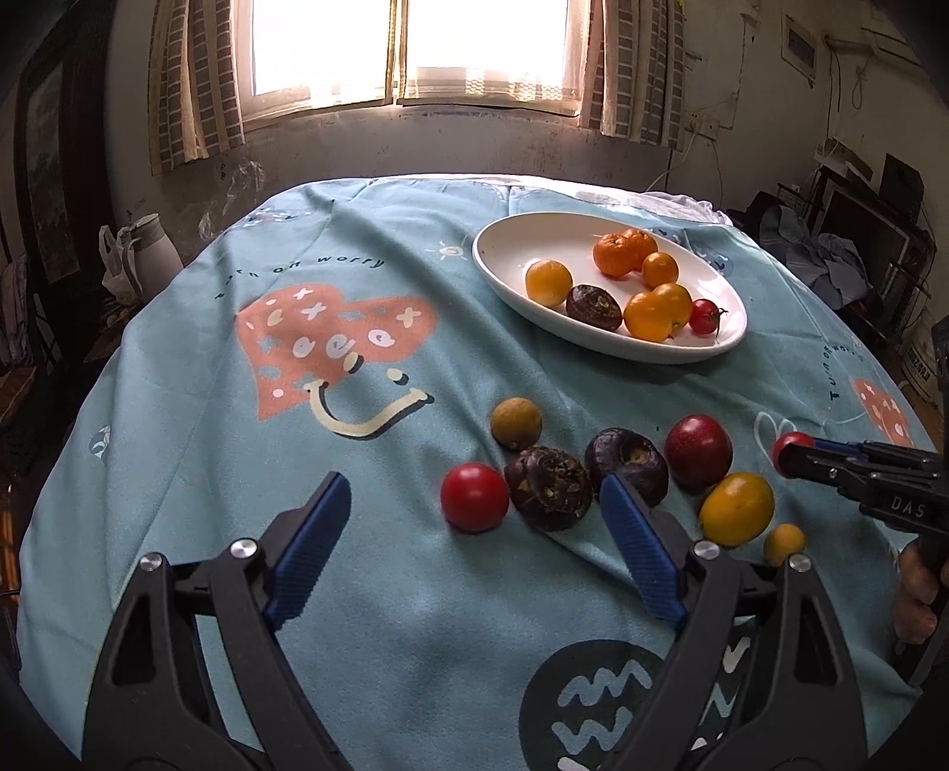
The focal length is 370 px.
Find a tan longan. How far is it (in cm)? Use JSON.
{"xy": [516, 423], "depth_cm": 18.1}
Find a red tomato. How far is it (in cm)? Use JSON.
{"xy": [474, 496], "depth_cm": 14.6}
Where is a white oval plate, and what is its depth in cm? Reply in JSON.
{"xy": [516, 237], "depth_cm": 35.4}
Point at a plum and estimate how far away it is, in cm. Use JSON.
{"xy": [698, 451], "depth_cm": 15.9}
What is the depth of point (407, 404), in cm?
20.0
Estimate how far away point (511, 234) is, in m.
0.352
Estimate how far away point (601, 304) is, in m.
0.247
